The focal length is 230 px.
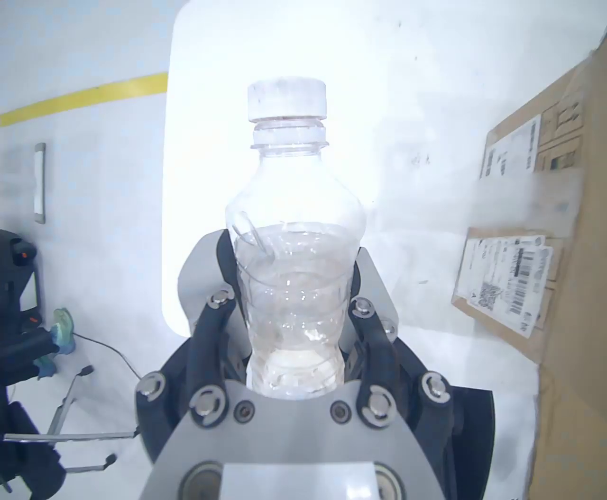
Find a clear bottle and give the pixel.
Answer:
(289,188)

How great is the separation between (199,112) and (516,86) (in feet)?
1.497

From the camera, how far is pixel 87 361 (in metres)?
1.298

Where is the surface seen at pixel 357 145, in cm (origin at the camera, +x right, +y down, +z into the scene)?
(8.8, -15.1, 31.5)

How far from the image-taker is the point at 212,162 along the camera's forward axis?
1.197ft

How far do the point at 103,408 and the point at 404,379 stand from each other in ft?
6.479

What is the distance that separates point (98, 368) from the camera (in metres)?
1.280

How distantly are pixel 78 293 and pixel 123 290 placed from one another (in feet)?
1.181

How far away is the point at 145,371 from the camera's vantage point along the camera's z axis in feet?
3.953

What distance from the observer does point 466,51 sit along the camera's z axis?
0.892ft

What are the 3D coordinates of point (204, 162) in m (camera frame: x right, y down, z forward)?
(-0.150, -0.149, 0.367)

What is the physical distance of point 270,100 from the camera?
0.079 m

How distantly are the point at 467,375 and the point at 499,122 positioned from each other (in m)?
0.349

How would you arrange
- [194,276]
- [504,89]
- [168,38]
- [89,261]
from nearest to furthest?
1. [194,276]
2. [504,89]
3. [168,38]
4. [89,261]

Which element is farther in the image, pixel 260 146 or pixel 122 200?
pixel 122 200

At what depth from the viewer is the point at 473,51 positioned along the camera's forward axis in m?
0.270

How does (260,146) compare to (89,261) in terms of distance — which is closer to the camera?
(260,146)

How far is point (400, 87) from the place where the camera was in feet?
0.970
